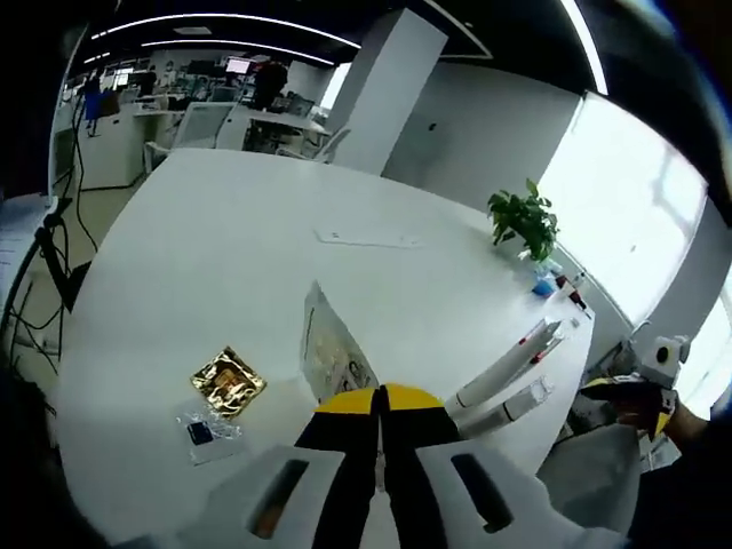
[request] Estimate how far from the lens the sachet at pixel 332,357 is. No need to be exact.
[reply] approximately 0.15 m
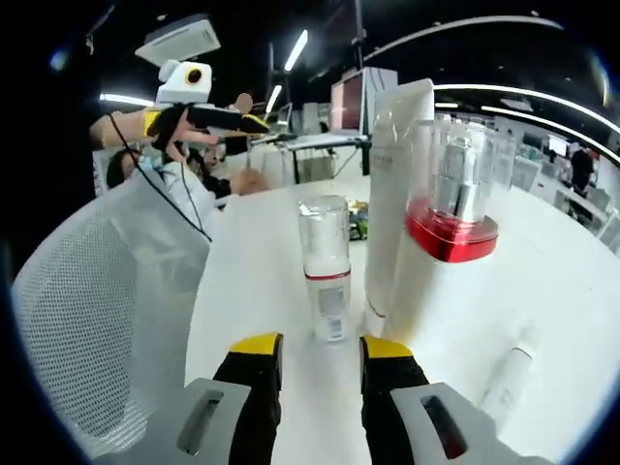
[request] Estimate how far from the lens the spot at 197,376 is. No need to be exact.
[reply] approximately 0.13 m
